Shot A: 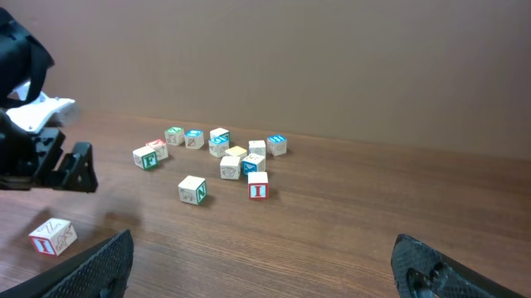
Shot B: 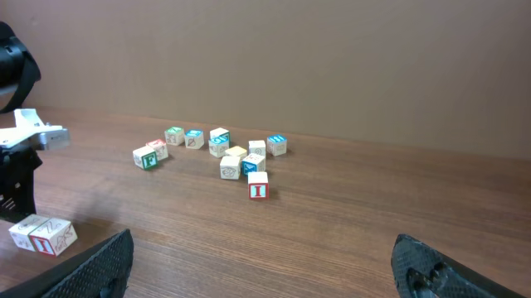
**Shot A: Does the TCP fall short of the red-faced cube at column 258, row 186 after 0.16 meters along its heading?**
Yes

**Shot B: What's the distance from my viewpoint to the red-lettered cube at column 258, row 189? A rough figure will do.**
0.41 meters

